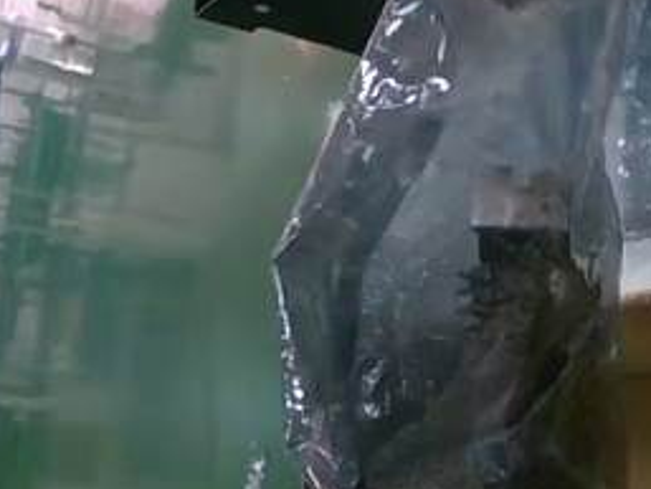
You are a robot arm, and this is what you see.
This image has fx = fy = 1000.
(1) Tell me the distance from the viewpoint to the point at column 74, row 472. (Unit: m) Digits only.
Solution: 4.07
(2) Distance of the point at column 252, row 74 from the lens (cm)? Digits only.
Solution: 321
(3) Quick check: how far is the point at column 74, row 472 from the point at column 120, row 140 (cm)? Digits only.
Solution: 139
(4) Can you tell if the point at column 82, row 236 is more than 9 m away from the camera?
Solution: no
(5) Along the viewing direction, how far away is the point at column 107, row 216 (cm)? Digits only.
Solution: 433
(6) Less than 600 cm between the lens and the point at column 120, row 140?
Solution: yes
